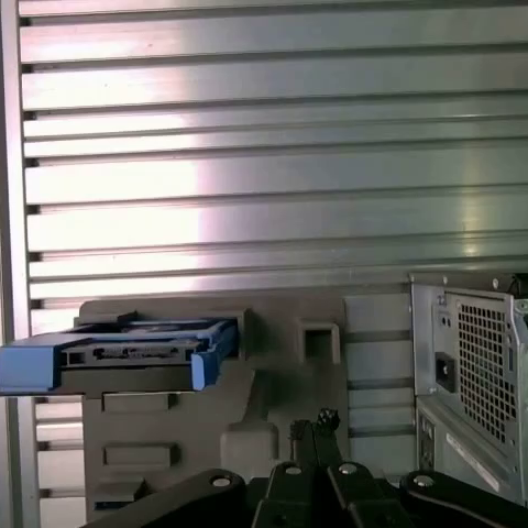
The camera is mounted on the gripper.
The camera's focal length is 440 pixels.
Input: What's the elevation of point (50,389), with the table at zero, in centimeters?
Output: Approx. 15.8 cm
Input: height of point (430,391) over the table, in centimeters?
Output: Approx. 1.6 cm
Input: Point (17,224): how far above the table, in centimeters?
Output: Approx. 0.0 cm
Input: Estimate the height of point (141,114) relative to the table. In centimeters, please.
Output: Approx. 0.0 cm
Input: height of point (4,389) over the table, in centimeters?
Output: Approx. 16.1 cm
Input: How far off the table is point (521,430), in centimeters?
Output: Approx. 17.1 cm
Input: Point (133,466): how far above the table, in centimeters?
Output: Approx. 1.8 cm
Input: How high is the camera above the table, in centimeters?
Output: Approx. 36.4 cm
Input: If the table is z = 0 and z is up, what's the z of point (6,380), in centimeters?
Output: Approx. 16.0 cm
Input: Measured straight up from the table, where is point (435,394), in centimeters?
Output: Approx. 2.2 cm
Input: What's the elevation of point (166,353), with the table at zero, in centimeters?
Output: Approx. 15.4 cm
